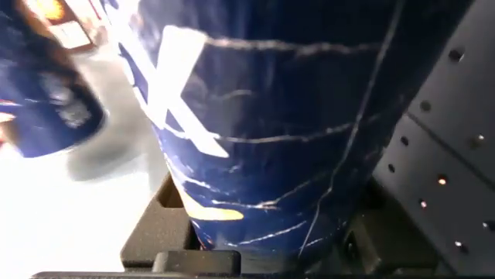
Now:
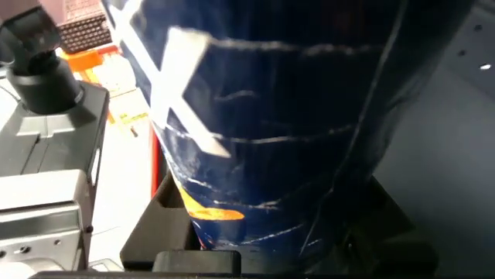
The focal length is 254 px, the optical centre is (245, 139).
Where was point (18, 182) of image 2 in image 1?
out of view
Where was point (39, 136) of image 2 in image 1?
out of view
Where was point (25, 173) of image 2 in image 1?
out of view
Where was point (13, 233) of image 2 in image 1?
out of view
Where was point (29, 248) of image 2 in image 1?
out of view
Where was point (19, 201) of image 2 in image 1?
out of view
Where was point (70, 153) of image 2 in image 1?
out of view
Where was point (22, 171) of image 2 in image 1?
out of view
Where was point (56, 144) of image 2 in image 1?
out of view
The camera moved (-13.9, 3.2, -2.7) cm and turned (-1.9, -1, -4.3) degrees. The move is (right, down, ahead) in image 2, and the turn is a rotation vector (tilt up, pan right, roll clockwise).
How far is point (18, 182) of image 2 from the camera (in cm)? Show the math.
Same point in image 1: out of view, so can't triangulate
Depth ≈ 32.6 cm
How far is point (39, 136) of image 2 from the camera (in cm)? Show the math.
Same point in image 1: out of view, so can't triangulate
Depth ≈ 38.5 cm
